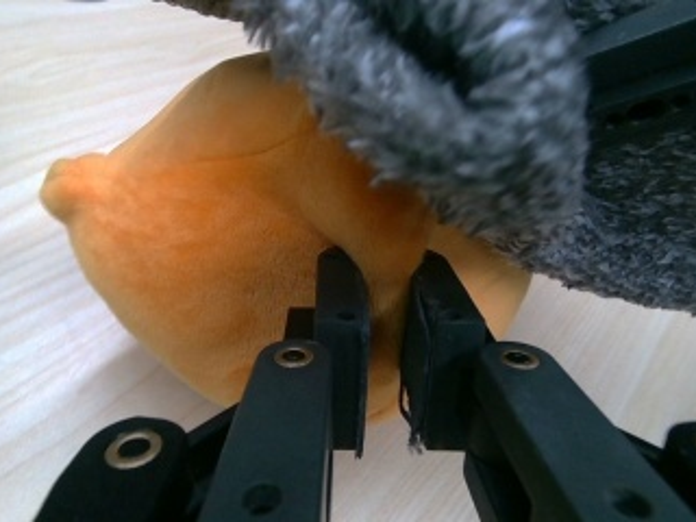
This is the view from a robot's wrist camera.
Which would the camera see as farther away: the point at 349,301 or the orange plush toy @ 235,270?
the orange plush toy @ 235,270
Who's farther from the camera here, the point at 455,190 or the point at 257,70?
the point at 257,70
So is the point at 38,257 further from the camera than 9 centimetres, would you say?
yes
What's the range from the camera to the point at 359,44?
approx. 7.5 centimetres
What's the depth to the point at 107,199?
approx. 11.4 centimetres
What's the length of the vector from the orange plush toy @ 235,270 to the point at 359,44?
approx. 5.7 centimetres
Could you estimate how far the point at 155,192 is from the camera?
approx. 11.1 centimetres
